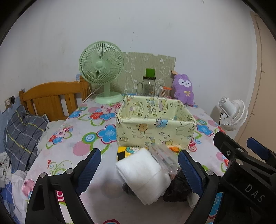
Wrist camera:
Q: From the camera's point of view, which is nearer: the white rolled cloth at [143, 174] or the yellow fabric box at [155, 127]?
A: white rolled cloth
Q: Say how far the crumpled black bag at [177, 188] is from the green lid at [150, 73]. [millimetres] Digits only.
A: 526
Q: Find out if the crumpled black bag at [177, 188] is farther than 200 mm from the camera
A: no
